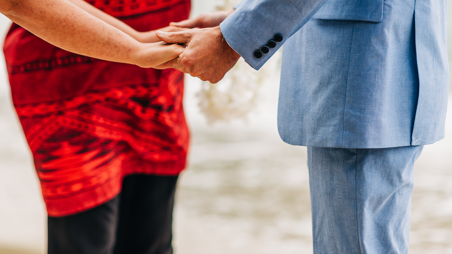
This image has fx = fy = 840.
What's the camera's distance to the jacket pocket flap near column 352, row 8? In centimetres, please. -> 163 centimeters
